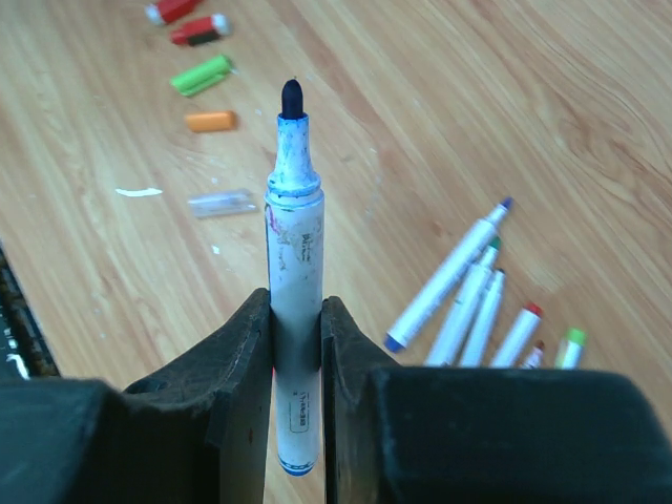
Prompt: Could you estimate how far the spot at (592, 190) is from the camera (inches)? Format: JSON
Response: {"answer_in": 10.4}

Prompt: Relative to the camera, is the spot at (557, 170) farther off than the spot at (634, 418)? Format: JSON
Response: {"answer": true}

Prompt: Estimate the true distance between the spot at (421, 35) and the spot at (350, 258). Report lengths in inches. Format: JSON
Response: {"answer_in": 6.0}

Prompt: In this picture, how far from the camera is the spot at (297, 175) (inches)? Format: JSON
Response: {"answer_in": 4.0}

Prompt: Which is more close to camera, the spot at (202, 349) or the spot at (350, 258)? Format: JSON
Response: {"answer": "spot at (202, 349)"}

